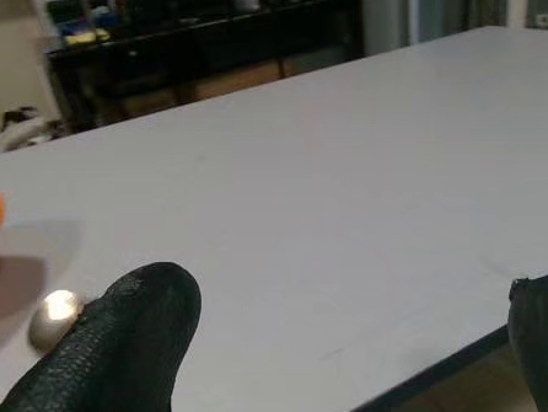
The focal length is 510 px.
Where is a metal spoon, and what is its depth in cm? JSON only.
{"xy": [59, 310], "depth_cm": 33.2}
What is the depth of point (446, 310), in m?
0.304
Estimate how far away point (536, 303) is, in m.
0.091
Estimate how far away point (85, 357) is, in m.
0.066
